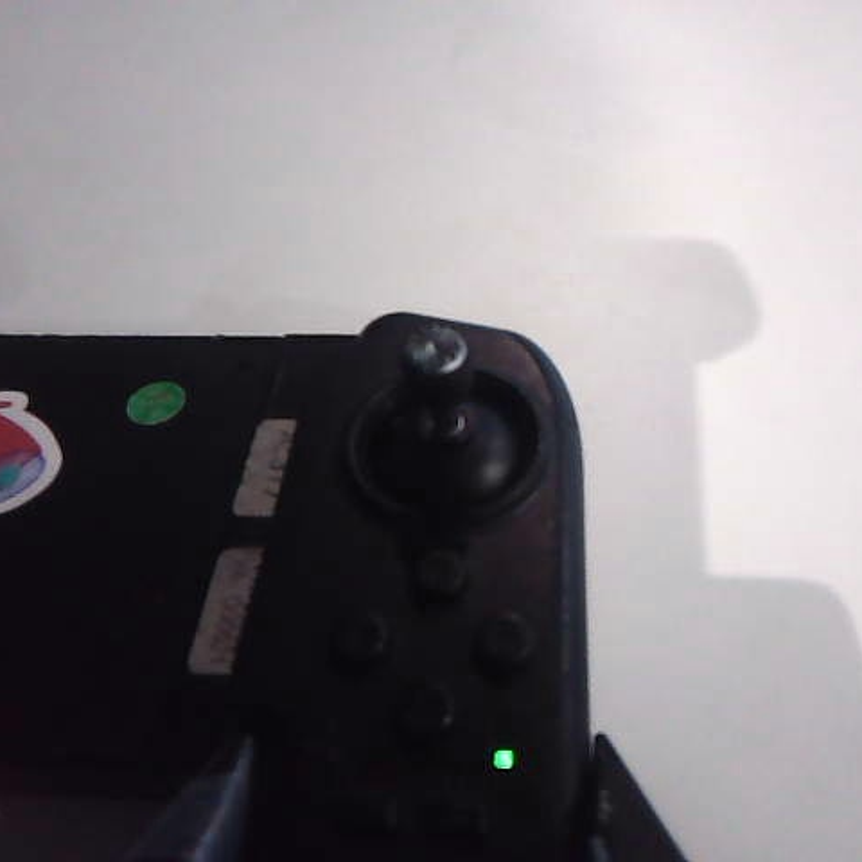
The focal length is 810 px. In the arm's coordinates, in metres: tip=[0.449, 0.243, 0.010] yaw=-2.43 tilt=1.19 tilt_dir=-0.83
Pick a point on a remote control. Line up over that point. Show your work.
Remote control: at (300, 543)
Where the gripper would land: (417, 746)
Offset right in the image: about -0.018 m
Offset up in the image: about 0.026 m
Image right, in the arm's axes = (cos(yaw), sin(yaw)) = (cos(-2.43), sin(-2.43)) = (-0.757, -0.653)
Image up, in the arm's axes = (-sin(yaw), cos(yaw)) = (0.653, -0.757)
Move = offset right * image right + offset up * image up = -0.018 * (-0.757, -0.653) + 0.026 * (0.653, -0.757) = (0.031, -0.008) m
Goal = tip + move = (0.449, 0.243) + (0.031, -0.008) = (0.480, 0.235) m
Distance to move = sqrt(0.031^2 + (-0.008)^2) = 0.032 m
Lined up before moving (within 0.02 m)? 0.032 >= 0.02, so no
